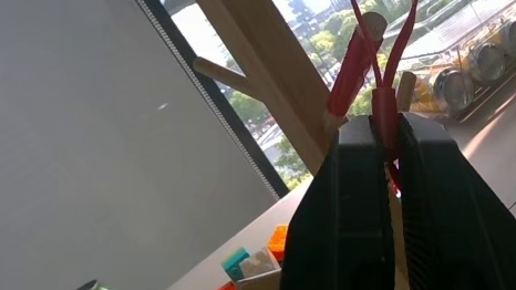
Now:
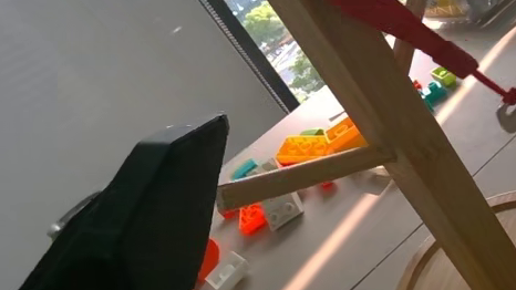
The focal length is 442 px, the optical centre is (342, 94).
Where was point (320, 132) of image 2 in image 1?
hidden
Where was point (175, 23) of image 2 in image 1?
[171, 109]
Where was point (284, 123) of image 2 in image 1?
[273, 209]
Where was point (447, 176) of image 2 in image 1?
hidden
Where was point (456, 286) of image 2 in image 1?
out of view
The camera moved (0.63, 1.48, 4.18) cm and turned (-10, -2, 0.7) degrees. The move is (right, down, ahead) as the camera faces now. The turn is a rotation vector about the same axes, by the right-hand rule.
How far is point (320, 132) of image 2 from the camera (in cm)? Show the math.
Match in image 1: hidden, so can't triangulate
Depth ≈ 49.6 cm
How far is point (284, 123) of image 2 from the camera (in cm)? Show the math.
Match in image 1: (273, 209)
Lens distortion: small
Corrected for the turn = (273, 209) rotated by (10, 2, -0.7) degrees = (291, 130)
Parallax in x = 291 − 284 = 7 px, too small to triangulate
Depth ≈ 65.7 cm
